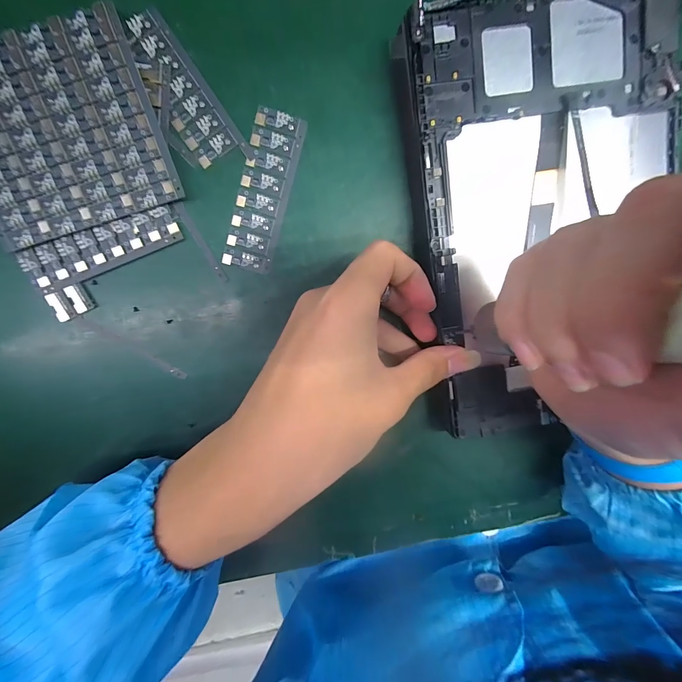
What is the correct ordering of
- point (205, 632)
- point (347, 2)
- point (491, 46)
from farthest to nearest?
point (205, 632), point (347, 2), point (491, 46)

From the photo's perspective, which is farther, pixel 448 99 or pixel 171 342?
pixel 171 342

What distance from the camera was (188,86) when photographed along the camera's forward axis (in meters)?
0.185

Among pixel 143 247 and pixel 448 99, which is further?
pixel 143 247

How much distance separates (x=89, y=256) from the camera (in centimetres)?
19.2

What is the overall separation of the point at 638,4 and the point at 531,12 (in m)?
0.060

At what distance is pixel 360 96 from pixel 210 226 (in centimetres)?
12.4

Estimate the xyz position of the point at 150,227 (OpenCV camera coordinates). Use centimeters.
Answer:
(-11.7, -7.0, 19.2)

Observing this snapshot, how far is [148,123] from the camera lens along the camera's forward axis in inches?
7.09

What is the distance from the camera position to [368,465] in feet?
0.769

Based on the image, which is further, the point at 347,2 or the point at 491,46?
the point at 347,2

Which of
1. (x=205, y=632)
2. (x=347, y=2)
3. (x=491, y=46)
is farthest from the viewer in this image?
(x=205, y=632)

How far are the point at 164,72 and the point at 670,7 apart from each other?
0.285m

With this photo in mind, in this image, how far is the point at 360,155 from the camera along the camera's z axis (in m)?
0.198

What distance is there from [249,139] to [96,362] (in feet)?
0.573

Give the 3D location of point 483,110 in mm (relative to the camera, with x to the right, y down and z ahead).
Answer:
(79, -128, 173)

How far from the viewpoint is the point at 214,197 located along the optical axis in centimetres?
19.5

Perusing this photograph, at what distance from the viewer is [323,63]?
195mm

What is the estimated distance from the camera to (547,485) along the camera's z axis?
24.0cm

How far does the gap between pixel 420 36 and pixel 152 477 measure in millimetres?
268

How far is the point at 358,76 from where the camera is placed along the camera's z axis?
0.640 feet

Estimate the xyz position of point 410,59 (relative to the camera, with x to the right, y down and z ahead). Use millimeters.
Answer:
(38, -153, 169)

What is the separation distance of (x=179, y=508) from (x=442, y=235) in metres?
0.196
